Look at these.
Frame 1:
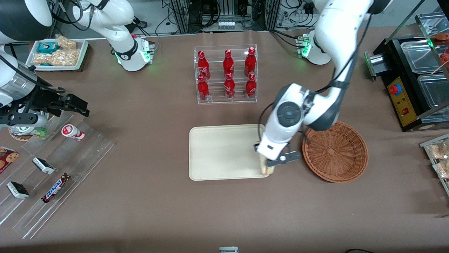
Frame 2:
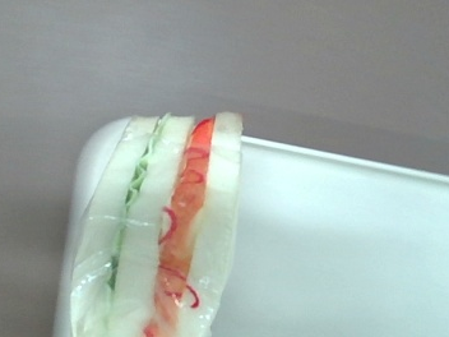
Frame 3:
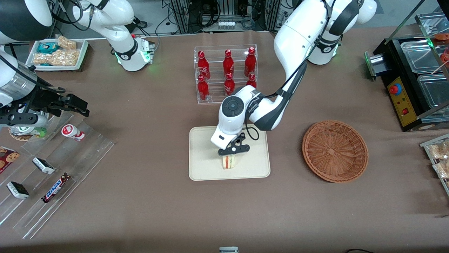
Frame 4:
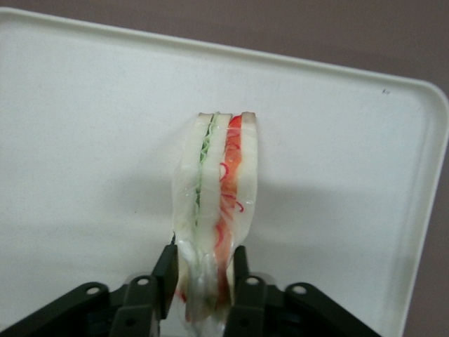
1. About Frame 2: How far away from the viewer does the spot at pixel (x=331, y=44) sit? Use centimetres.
Approx. 30.0 centimeters.
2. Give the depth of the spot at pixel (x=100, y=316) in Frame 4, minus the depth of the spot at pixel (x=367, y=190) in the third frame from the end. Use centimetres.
-20.3 centimeters.
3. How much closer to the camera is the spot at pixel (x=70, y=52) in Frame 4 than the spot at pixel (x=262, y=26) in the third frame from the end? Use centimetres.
9.1 centimeters.
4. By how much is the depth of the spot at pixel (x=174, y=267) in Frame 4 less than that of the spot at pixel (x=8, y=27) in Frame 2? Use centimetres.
12.9 centimeters.
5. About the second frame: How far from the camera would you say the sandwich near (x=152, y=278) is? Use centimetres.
Approx. 13.5 centimeters.
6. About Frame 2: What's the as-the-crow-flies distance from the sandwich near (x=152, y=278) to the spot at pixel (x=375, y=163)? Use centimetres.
Approx. 20.5 centimeters.
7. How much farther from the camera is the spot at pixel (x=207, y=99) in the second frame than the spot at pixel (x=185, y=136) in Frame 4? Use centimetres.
7.5 centimeters.
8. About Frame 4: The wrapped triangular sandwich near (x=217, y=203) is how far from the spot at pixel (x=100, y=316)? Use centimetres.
Approx. 7.7 centimeters.
